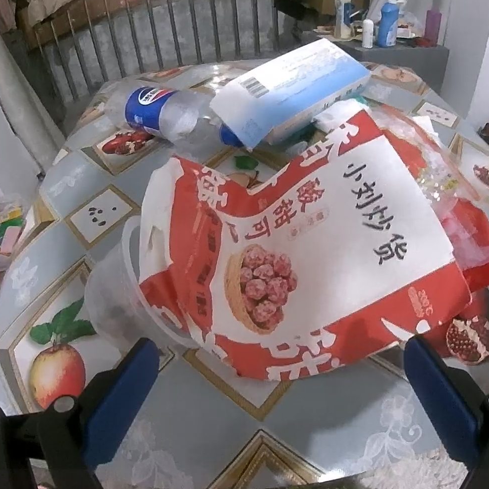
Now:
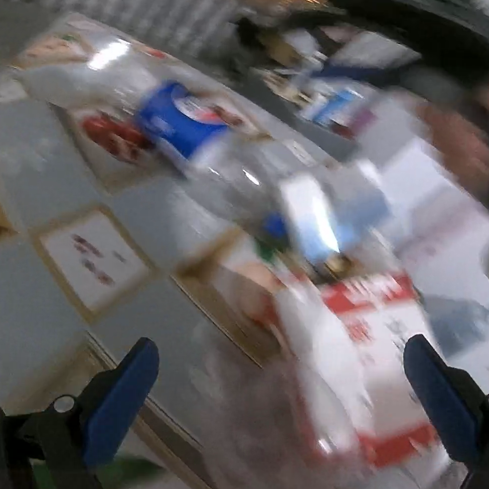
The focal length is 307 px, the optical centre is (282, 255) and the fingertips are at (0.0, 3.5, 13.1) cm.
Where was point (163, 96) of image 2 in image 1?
[133, 101]
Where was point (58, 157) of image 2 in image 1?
[84, 173]
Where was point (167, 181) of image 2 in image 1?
[160, 150]
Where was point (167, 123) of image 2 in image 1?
[138, 116]
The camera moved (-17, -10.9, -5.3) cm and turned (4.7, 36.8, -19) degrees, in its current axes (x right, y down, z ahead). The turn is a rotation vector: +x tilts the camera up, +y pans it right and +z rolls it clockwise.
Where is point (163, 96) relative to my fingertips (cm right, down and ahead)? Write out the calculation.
Same point in image 1: (133, 101)
Lens distortion: too large to triangulate
Depth ~ 22.7 cm
Right of the camera ~ -10.4 cm
Down from the camera ~ -13.8 cm
Offset = (right, down, depth) - fingertips = (-10.4, -13.8, 22.7) - (0.0, 3.5, 13.1) = (-10.4, -17.3, 9.6) cm
Is that point where the fingertips would close? no
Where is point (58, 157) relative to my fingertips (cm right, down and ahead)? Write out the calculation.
Same point in image 1: (84, 173)
Lens distortion: too large to triangulate
Depth ~ 18.1 cm
Right of the camera ~ -17.4 cm
Down from the camera ~ -7.6 cm
Offset = (right, down, depth) - fingertips = (-17.4, -7.6, 18.1) - (0.0, 3.5, 13.1) = (-17.4, -11.1, 5.0) cm
Is that point where the fingertips would close? no
